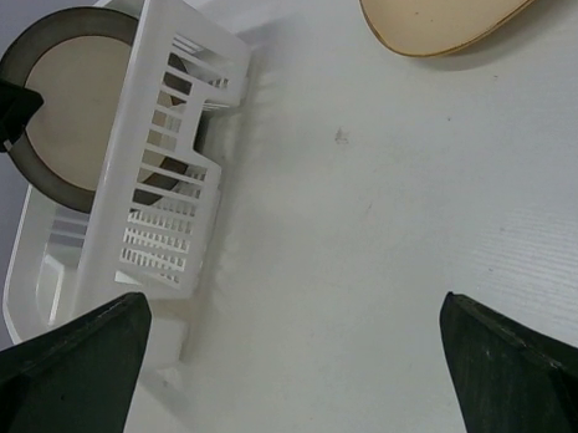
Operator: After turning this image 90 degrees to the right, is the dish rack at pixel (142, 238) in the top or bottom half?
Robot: top
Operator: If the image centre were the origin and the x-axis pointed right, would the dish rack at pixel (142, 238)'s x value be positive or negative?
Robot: negative
